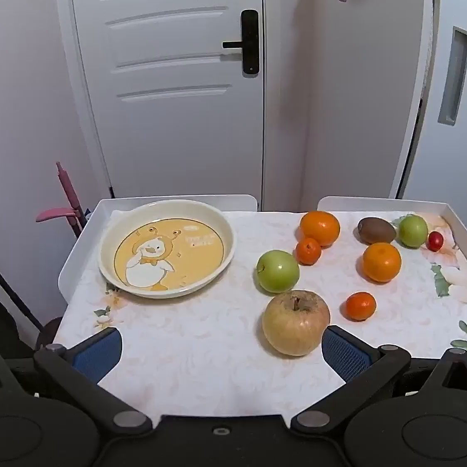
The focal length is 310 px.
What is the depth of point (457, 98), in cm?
39.9
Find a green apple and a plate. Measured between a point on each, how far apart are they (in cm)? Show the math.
Green apple: pixel (278, 269), depth ≈ 37.4 cm
Plate: pixel (166, 249), depth ≈ 46.1 cm
Difference across the image ≈ 15.3 cm
Depth difference = 46.1 - 37.4 = 8.7 cm
Total distance = √(difference across the image² + depth difference²) = √(15.3² + 8.7²) = 17.6 cm
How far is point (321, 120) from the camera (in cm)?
102.3
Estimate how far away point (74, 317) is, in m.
0.37
